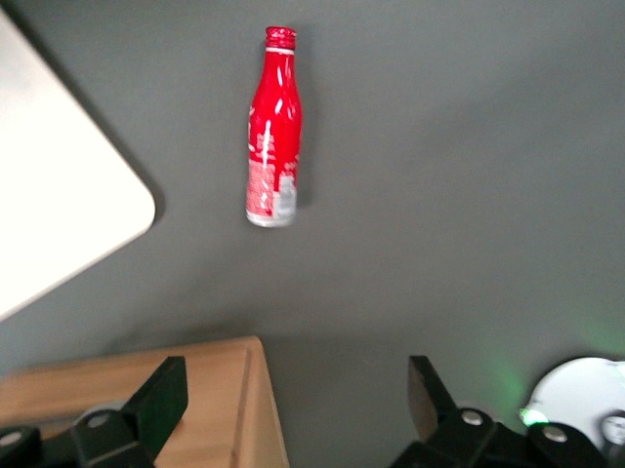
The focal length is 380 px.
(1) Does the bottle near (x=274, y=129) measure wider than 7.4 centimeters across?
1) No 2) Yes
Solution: 1
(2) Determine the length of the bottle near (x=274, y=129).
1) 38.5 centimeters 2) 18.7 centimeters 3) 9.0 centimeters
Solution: 2
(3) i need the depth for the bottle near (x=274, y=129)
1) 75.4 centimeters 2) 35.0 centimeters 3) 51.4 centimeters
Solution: 2
